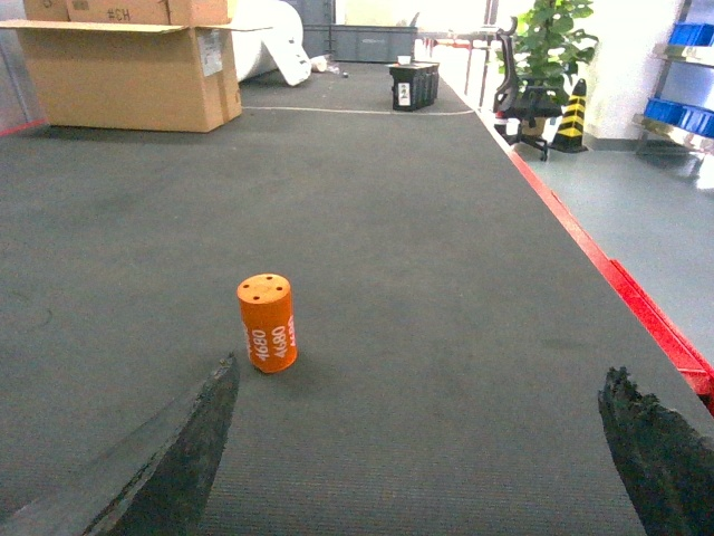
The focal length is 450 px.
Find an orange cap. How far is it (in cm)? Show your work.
Position in the image: (269, 322)
Edges: (260, 273), (280, 371)
Size in pixels = sqrt((280 - 260)**2 + (371 - 273)**2) = 100 px
True size ~ 9.1 cm
Depth = focal length * true size / size in pixels = 450 * 9.1 / 100 = 41.0 cm
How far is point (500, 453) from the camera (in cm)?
34.4
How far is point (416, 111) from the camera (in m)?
1.498
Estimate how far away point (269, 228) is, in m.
0.690
